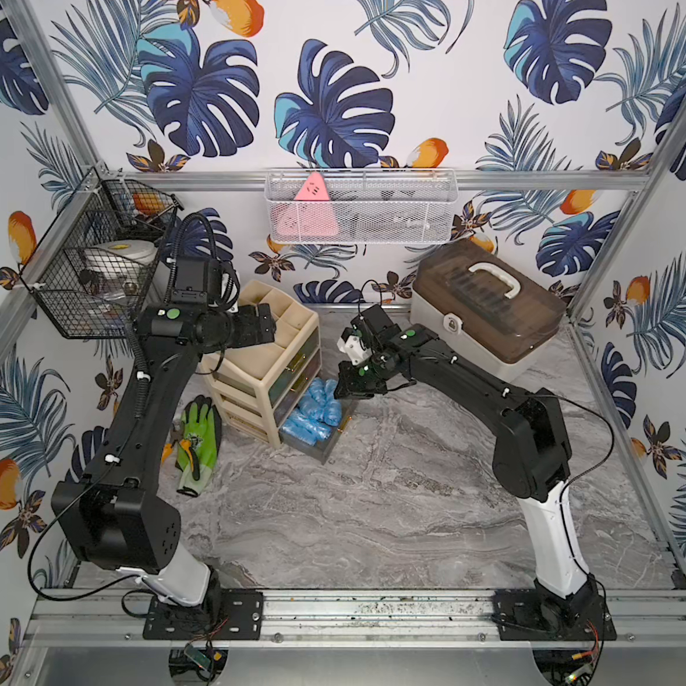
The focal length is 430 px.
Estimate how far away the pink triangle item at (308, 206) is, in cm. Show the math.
Actual size ≈ 11.9 cm
Edges: (308, 177), (308, 236)
Size in pixels = 236 − 177 = 59 px
Distance = focal length × actual size / size in pixels = 430 × 11.9 / 59 = 86.7 cm
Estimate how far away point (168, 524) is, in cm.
48.2
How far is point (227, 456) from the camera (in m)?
0.958
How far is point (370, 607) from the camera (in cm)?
77.1
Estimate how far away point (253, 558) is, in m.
0.826
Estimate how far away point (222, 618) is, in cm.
74.5
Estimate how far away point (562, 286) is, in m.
1.239
